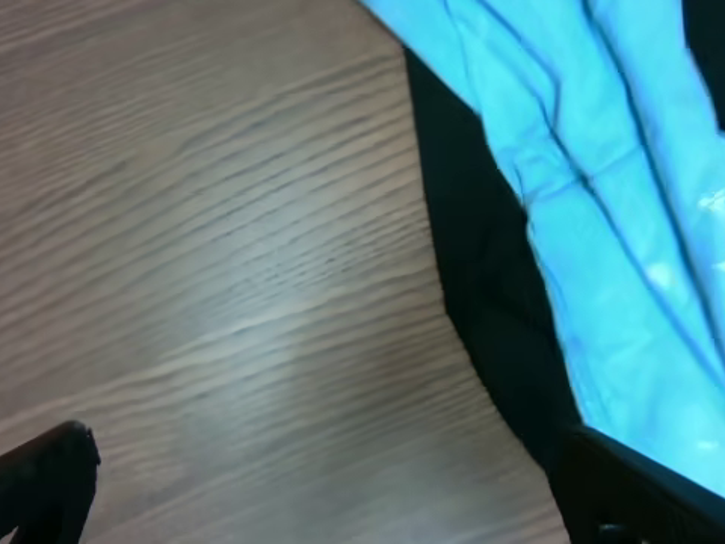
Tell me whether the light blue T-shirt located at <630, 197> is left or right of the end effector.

right

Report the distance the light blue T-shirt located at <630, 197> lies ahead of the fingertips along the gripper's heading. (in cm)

approximately 18.9 centimetres

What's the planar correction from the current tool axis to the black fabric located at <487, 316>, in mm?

right: 94 millimetres and down: 71 millimetres

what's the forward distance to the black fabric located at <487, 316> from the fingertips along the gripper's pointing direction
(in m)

approximately 0.176 metres

